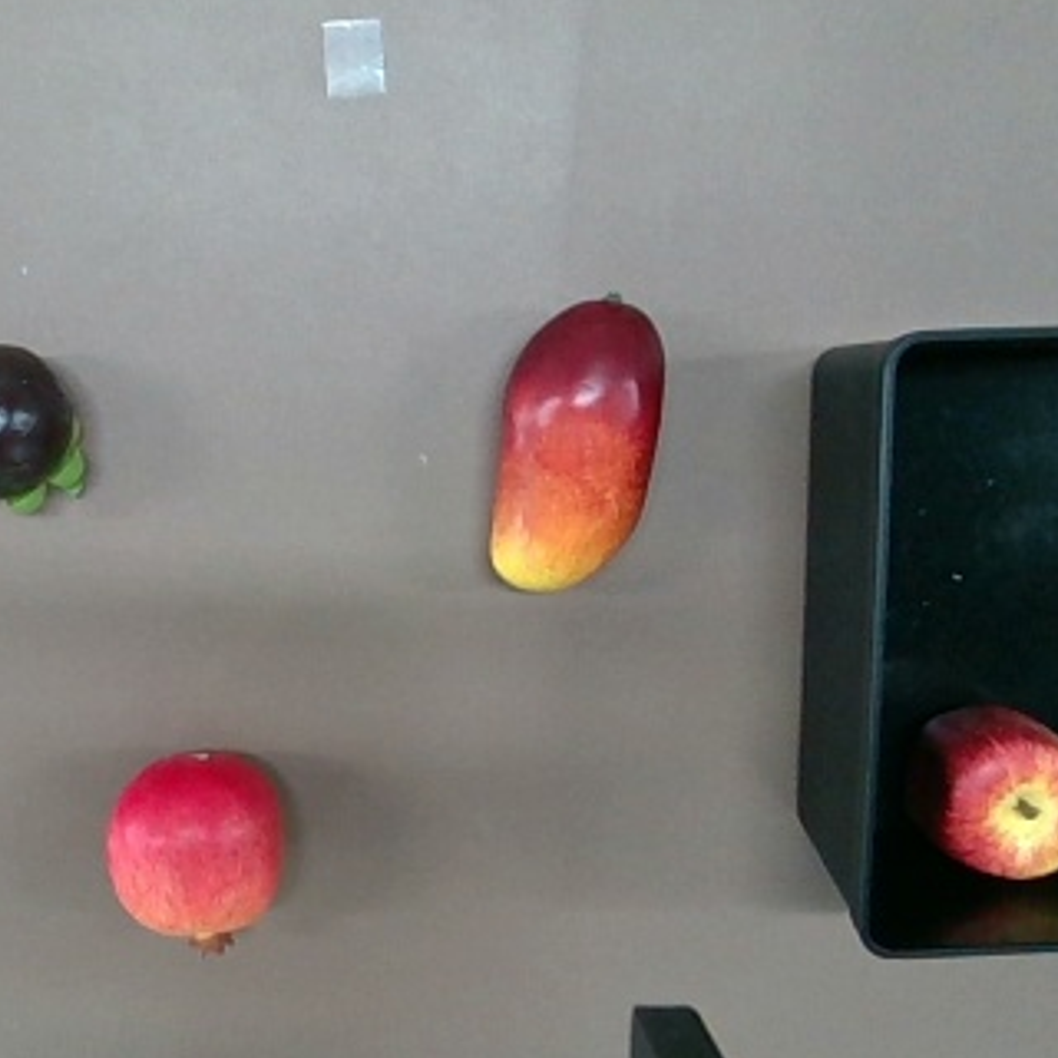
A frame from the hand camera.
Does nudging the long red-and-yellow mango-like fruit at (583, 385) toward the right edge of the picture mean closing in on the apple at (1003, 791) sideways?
Yes.
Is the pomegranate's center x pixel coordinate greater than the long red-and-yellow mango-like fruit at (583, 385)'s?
No.
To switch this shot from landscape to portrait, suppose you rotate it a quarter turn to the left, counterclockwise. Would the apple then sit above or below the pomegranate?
Above.
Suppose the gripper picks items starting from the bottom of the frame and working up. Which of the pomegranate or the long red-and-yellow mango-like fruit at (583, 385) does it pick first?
The pomegranate.
